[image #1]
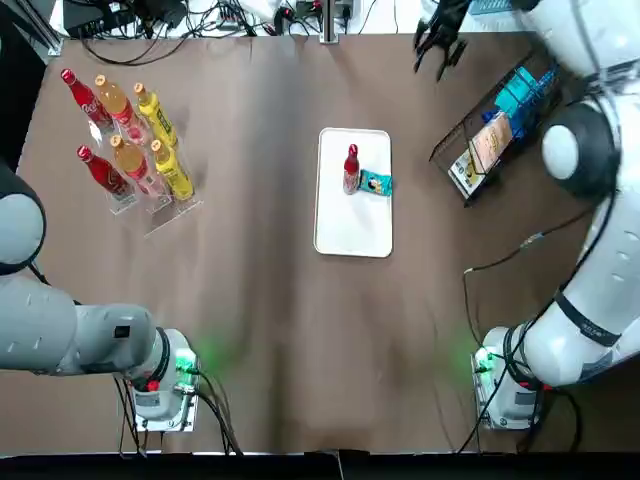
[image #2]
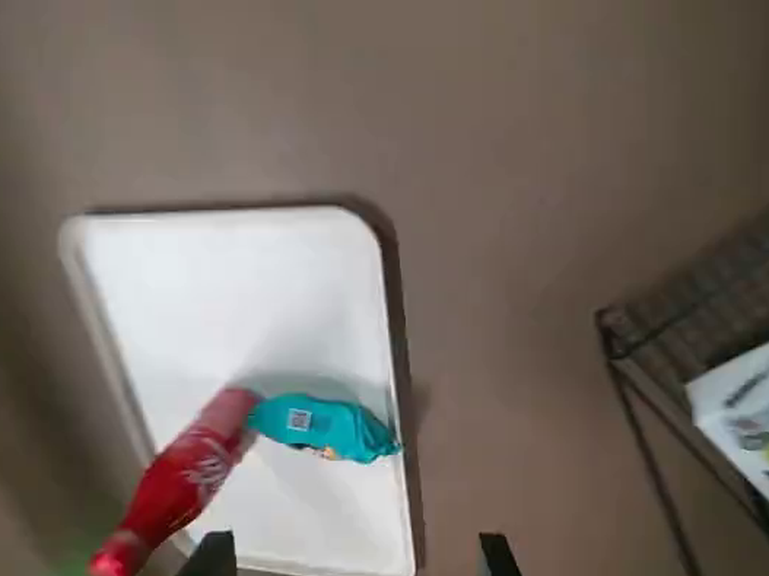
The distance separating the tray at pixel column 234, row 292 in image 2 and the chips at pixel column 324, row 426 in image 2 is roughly 128 mm.
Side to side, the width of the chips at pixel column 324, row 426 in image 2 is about 39 mm.
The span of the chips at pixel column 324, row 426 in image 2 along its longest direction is 122 mm.
